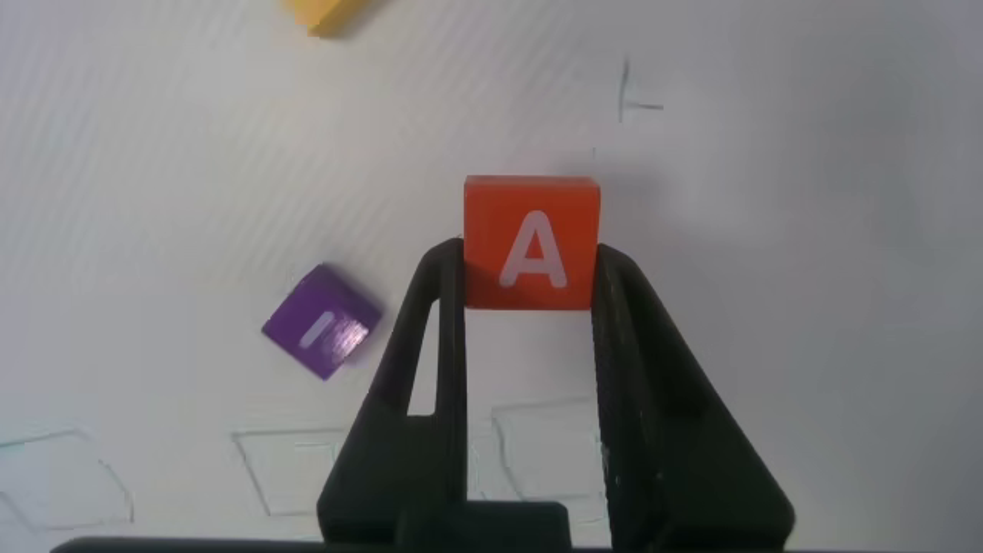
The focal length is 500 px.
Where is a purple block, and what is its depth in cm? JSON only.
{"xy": [323, 321], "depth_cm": 17.3}
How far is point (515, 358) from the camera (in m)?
0.192
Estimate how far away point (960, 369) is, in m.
0.185
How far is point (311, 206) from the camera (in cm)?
17.7
